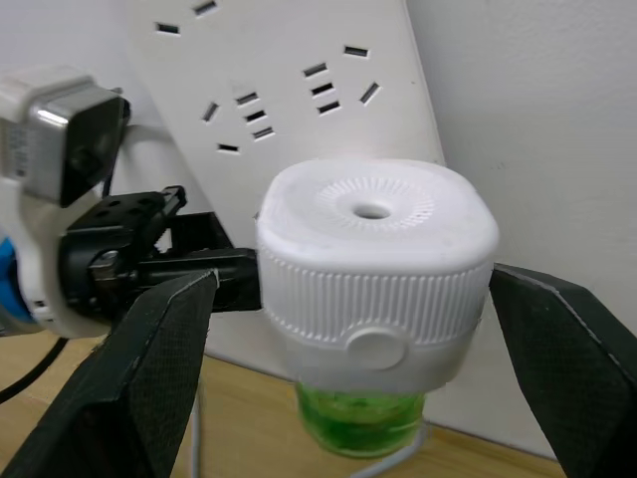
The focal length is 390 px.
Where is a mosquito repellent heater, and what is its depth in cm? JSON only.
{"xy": [377, 274], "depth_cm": 7.7}
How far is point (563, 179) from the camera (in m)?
0.16
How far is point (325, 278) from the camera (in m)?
0.08
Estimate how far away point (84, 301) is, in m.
0.15
